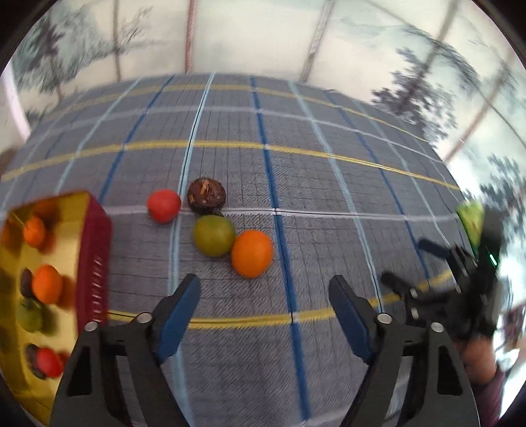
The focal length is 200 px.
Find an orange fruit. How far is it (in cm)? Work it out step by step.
Pixel: (251, 255)
Opposite edges: (243, 276), (260, 231)
Apparent span = sqrt((260 - 243)^2 + (276 - 231)^2) = 48 px
True span ≈ 3.9 cm
Distance from the camera = focal length * true span / apparent span = 200 * 3.9 / 48 = 16.2 cm
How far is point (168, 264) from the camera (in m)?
0.17
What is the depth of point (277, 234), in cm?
20.2
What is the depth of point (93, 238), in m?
0.13
